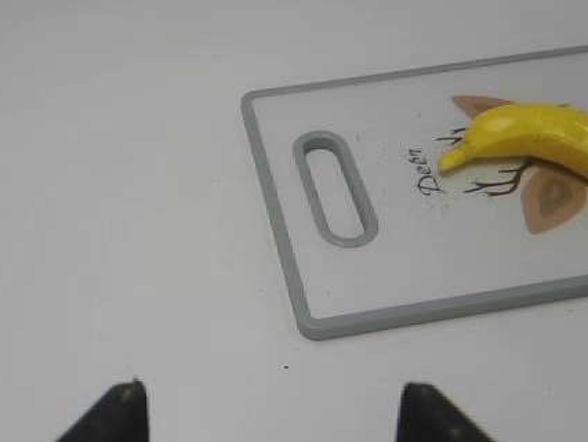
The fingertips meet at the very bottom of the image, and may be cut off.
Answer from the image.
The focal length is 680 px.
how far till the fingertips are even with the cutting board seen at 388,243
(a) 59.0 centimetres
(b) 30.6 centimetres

b

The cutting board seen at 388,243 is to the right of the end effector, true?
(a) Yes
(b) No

a

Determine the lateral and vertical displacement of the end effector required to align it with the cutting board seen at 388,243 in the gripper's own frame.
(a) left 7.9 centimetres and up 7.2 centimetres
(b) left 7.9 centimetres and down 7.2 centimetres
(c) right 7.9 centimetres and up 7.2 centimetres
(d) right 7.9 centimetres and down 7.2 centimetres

d

